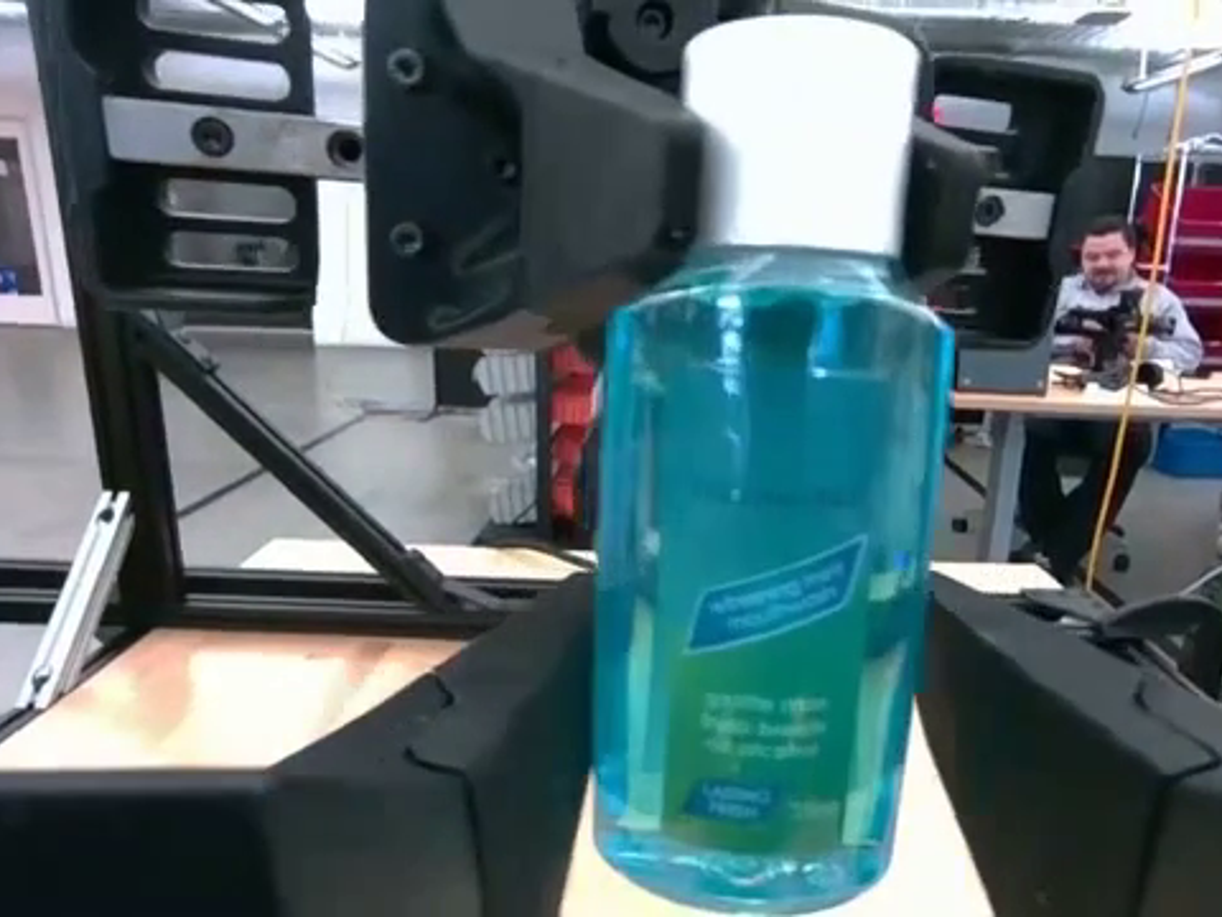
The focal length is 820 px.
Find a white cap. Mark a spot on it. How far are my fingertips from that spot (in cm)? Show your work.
Where the fingertips would meet: pixel (753, 602), depth ≈ 10.9 cm
White cap: pixel (798, 80), depth ≈ 8.3 cm
Forward = object depth - fingertip depth = 8.3 - 10.9 = -2.6 cm
Right of the fingertips ≈ 0.2 cm
Down from the fingertips ≈ -5.7 cm
Total distance = sqrt(forward^2 + right^2 + down^2) = sqrt((-2.6)^2 + 0.2^2 + (-5.7)^2) = 6.3 cm
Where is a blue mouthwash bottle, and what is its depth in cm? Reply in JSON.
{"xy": [780, 357], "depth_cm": 8.2}
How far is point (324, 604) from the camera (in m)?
0.631
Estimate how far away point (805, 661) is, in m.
0.086
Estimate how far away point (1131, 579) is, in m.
2.770
